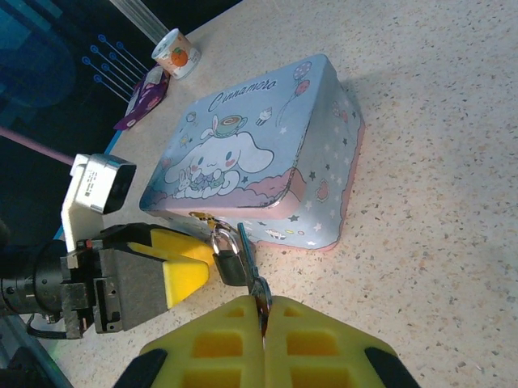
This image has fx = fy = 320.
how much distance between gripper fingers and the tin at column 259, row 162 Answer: About 13.1 centimetres.
